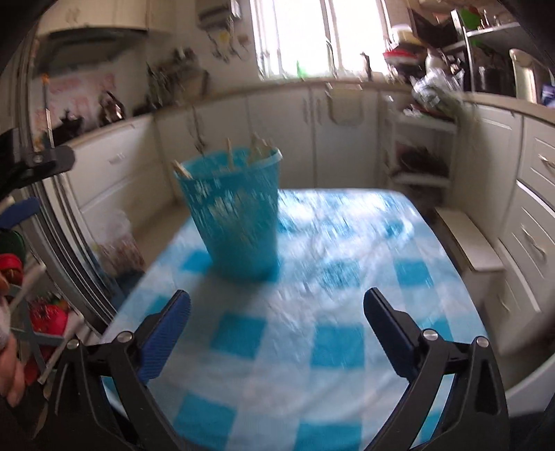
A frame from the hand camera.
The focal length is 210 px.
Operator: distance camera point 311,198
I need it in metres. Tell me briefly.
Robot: Looks like 0.476 metres.
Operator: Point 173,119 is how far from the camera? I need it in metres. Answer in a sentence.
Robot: That's 1.179 metres.
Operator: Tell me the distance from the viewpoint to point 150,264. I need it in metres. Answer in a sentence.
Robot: I'd say 1.006 metres.
